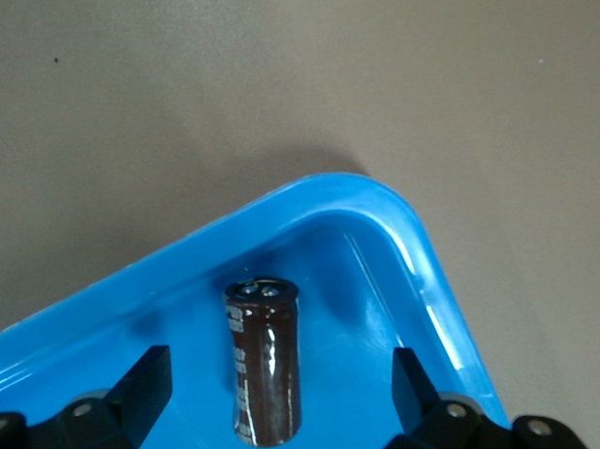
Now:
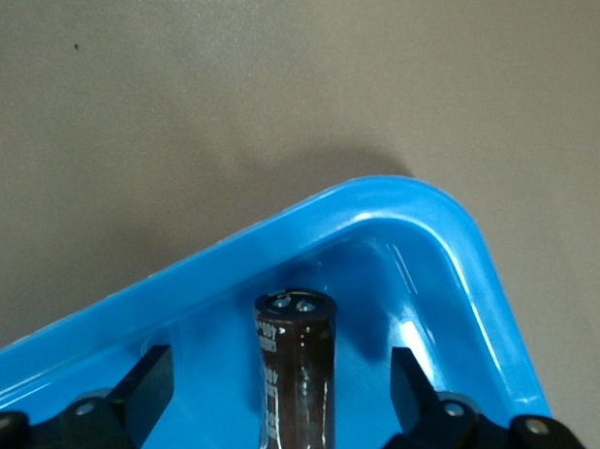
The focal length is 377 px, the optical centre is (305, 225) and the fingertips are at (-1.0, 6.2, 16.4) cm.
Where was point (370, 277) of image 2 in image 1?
[332, 264]
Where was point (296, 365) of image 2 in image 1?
[261, 343]
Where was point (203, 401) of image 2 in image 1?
[181, 380]
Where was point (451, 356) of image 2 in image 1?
[405, 334]
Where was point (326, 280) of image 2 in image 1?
[291, 267]
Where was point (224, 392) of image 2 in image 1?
[200, 372]
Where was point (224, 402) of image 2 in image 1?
[201, 381]
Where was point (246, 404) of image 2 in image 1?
[221, 380]
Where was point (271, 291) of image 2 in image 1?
[241, 279]
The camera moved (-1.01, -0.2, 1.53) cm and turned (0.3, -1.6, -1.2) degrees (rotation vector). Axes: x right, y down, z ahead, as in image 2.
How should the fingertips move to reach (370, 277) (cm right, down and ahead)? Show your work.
In image 1: (332, 264)
Lens distortion: small
With the camera's turn undone = (332, 264) rotated by (-0.3, 1.6, 1.2) degrees = (342, 267)
Disparity in x = 342 − 370 = -28 px
Pixels from centre = 342 − 305 = 37 px
Depth = (focal length × move right − pixels from centre × move ahead) ÷ disparity = (377 × (-1.01) − 37 × 1.53) ÷ (-28) = (-380.77 − 56.61) ÷ (-28) = -437.38 ÷ (-28) = 15.6 cm
Right of the camera = (x − centre x) × depth ÷ focal length = (370 − 305) × 15.6 ÷ 377 = 2.7 cm
Down from the camera = (y − centre y) × depth ÷ focal length = (277 − 225) × 15.6 ÷ 377 = 2.2 cm
From the fingertips = (right, down, depth) − fingertips = (2.7, 2.2, 15.6) − (-1.0, 6.2, 16.4) = (3.7, -4.0, -0.8) cm
Between the fingers? no
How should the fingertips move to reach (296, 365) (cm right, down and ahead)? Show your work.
In image 1: (261, 343)
Lens distortion: small
With the camera's turn undone = (261, 343) rotated by (-0.3, 1.6, 1.2) degrees = (269, 344)
Disparity in x = 269 − 296 = -27 px
Pixels from centre = 269 − 305 = -36 px
Depth = (focal length × move right − pixels from centre × move ahead) ÷ disparity = (377 × (-1.01) − (-36) × 1.53) ÷ (-27) = (-380.77 − (-55.08)) ÷ (-27) = -325.69 ÷ (-27) = 12.1 cm
Right of the camera = (x − centre x) × depth ÷ focal length = (296 − 305) × 12.1 ÷ 377 = -0.3 cm
Down from the camera = (y − centre y) × depth ÷ focal length = (365 − 225) × 12.1 ÷ 377 = 4.5 cm
From the fingertips = (right, down, depth) − fingertips = (-0.3, 4.5, 12.1) − (-1.0, 6.2, 16.4) = (0.7, -1.7, -4.3) cm
Between the fingers? no
